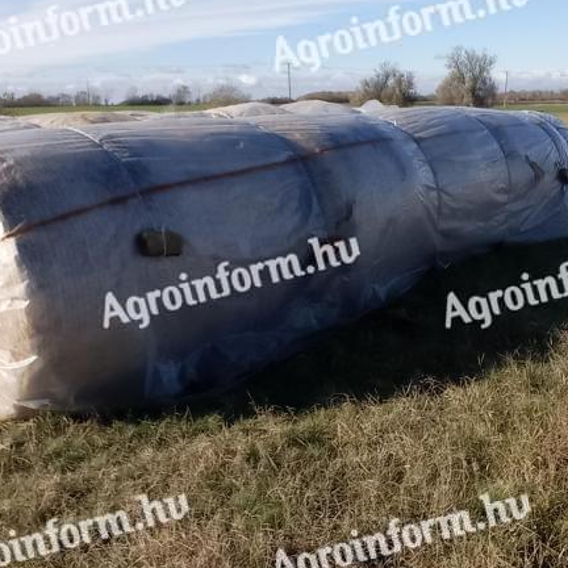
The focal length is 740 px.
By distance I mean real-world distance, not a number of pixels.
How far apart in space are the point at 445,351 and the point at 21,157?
3.45 m

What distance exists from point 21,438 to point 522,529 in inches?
118

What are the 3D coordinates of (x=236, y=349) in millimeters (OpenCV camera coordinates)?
(-372, 503, 5737)

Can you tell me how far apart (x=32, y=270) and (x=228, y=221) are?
1.72 metres

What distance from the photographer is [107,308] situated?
4.85 m

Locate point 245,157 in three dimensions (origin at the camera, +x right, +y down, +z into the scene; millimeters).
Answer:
(-324, -1057, 6181)

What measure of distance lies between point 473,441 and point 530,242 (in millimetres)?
5966

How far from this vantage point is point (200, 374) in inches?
216

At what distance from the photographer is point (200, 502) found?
383 cm

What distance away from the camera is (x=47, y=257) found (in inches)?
181

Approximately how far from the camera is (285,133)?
6979 millimetres

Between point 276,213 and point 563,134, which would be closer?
point 276,213

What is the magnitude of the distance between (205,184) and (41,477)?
8.25 feet

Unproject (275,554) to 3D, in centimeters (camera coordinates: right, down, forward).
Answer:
(-4, 123, 339)

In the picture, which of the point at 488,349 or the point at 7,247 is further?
the point at 488,349

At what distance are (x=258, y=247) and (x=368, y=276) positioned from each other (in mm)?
1516

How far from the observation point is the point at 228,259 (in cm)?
570

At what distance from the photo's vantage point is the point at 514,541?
338cm

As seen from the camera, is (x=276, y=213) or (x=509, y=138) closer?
(x=276, y=213)

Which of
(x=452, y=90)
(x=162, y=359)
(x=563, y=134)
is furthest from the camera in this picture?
(x=452, y=90)

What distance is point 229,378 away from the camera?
558 centimetres

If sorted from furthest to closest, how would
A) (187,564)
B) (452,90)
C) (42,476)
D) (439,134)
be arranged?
1. (452,90)
2. (439,134)
3. (42,476)
4. (187,564)

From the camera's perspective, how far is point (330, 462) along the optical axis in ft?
13.5
